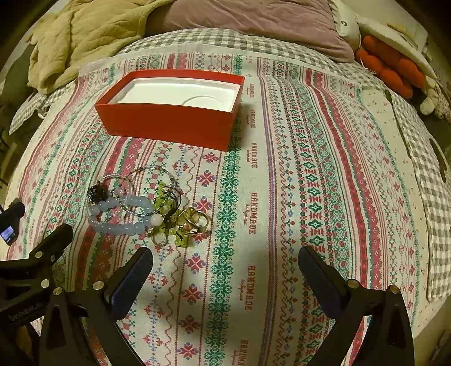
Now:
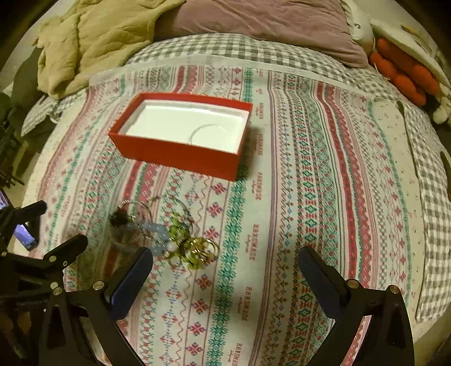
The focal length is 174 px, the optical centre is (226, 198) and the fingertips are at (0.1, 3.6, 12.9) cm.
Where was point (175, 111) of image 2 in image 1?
[165, 86]
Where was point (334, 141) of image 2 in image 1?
[326, 119]
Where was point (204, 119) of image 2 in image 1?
[195, 91]
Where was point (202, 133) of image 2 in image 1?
[193, 102]
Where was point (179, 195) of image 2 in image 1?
[167, 165]
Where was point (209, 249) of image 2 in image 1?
[201, 223]
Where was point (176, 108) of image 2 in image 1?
[166, 84]
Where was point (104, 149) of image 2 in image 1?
[89, 129]
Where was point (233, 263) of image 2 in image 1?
[230, 238]
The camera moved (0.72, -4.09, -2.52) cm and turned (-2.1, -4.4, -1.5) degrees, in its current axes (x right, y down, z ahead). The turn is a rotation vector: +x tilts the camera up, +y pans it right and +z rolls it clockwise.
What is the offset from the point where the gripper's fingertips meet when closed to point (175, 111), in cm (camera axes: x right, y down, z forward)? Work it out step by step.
In image 1: (165, 86)
Lens distortion: too large to triangulate
Depth ~ 22.3 cm
Right of the camera ~ -7.4 cm
Down from the camera ~ -12.6 cm
Offset = (right, down, depth) - fingertips = (-7.4, -12.6, 22.3) - (0.1, 3.6, 12.9) = (-7.5, -16.2, 9.4) cm
Between the fingers? no
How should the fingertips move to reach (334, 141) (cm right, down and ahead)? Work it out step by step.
In image 1: (326, 119)
Lens distortion: too large to triangulate
Depth ~ 24.4 cm
Right of the camera ~ 18.5 cm
Down from the camera ~ -9.7 cm
Offset = (right, down, depth) - fingertips = (18.5, -9.7, 24.4) - (0.1, 3.6, 12.9) = (18.4, -13.3, 11.5) cm
Between the fingers? no
